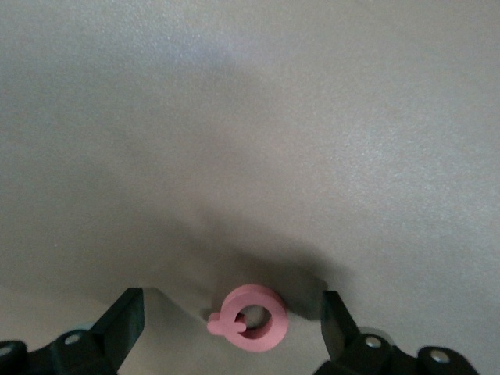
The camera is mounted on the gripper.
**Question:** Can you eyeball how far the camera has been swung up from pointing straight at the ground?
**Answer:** 11°

